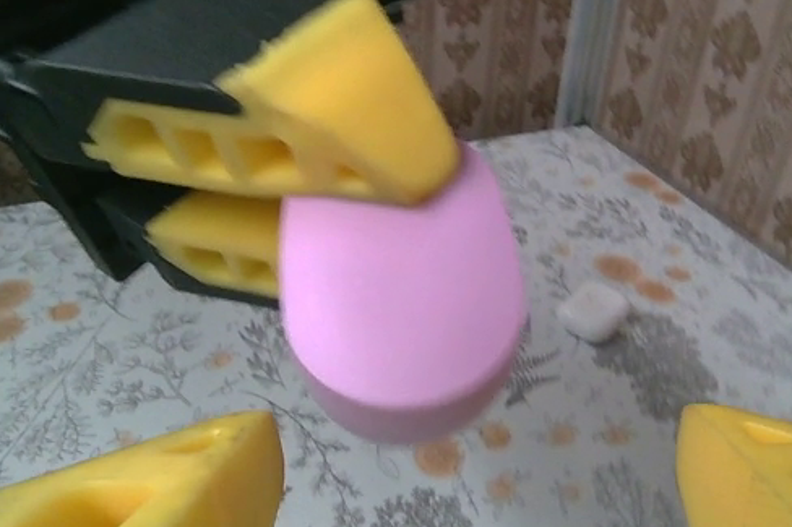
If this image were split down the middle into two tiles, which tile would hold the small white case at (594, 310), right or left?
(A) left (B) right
B

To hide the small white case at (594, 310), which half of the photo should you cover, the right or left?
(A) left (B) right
B

